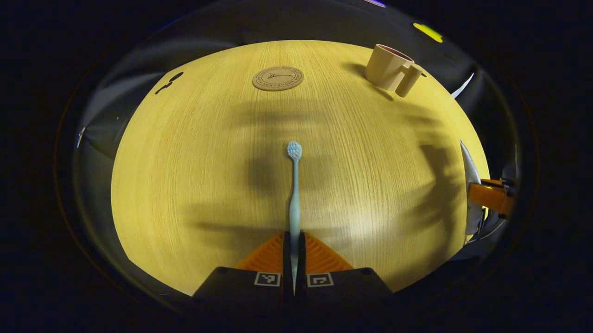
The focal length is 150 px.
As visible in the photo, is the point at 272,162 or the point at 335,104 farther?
the point at 335,104

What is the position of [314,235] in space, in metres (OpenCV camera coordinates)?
(0.019, 0.077, 0.139)

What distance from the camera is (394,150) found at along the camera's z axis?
0.552 ft

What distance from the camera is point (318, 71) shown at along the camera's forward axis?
0.705 ft

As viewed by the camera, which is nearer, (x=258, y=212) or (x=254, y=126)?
(x=258, y=212)

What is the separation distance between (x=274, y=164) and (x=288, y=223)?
74 millimetres

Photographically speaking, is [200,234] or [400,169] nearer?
[200,234]

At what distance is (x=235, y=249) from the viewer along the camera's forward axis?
0.13m

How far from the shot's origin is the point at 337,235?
0.455 ft

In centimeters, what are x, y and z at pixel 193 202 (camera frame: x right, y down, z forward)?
(-12.7, 4.6, 14.8)

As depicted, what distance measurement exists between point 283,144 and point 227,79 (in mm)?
205

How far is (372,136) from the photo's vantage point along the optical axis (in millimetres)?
174

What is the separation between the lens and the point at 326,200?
15.0 centimetres

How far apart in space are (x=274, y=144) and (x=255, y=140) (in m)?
0.03

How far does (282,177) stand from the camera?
158 mm

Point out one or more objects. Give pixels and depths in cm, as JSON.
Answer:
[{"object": "pale yellow wood-grain counter", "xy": [194, 152], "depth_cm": 16.8}]

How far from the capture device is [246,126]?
0.18m

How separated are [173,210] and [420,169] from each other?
1.159ft
